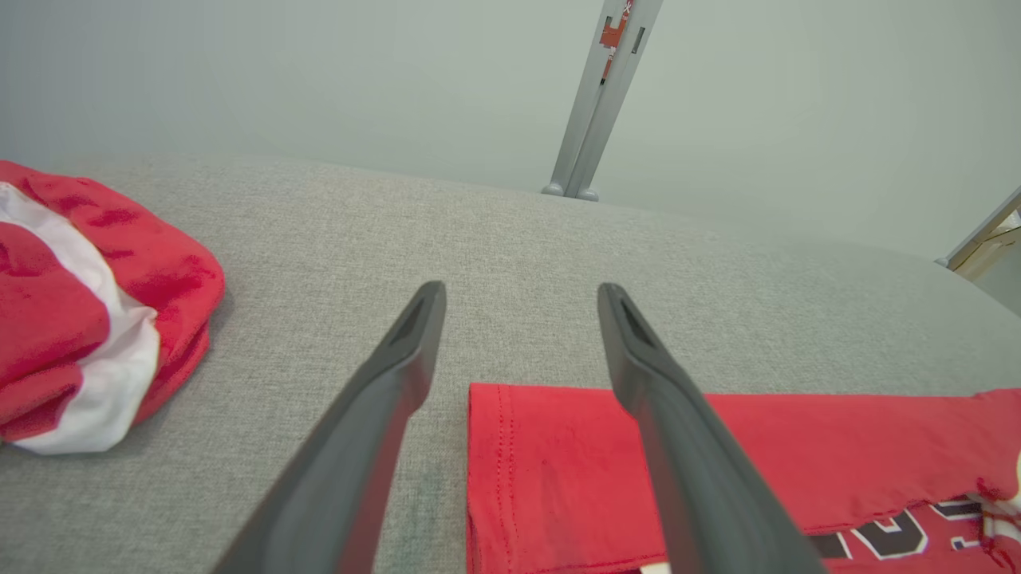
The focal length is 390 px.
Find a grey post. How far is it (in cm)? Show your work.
Location: (599, 96)
Edges: (577, 88), (622, 103)
Span in the image = √((622 - 577)² + (103 - 88)²) = 47 px
Real span ≈ 7.4 cm
Depth = focal length × real span / span in the image = 390 × 7.4 / 47 = 61.4 cm
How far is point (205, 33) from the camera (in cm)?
49.7
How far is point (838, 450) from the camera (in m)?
0.195
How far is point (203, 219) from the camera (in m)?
0.245
